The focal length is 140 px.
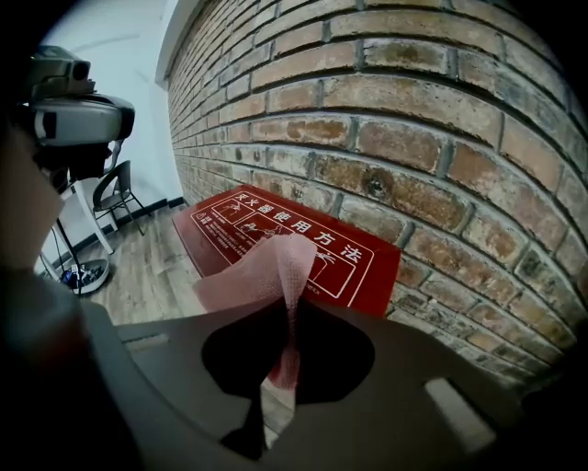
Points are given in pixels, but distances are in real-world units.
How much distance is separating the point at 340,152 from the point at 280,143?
126mm

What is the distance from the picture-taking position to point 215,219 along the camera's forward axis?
213 mm

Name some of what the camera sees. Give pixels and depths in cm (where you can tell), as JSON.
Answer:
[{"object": "box", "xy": [366, 269], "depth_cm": 14.1}, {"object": "cloth", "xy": [266, 272]}]

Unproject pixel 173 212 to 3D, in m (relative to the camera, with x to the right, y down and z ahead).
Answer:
(-1.348, -0.190, 1.251)

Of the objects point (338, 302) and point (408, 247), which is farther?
point (408, 247)

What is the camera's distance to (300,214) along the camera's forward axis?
221 mm

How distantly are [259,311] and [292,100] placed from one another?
0.30 m

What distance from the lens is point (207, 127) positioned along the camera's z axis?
0.41m

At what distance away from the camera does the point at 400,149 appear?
133mm

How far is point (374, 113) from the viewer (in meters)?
0.13

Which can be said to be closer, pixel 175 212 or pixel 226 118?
pixel 226 118

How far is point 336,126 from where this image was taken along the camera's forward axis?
0.17 metres

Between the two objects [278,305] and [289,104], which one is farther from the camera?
[289,104]

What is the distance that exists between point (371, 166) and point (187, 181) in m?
1.31

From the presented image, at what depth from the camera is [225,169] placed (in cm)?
43.4

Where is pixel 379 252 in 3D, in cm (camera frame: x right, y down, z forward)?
(11.0, 2.9, 16.0)

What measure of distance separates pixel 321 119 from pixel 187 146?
924 millimetres

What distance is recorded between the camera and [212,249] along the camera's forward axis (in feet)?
0.53
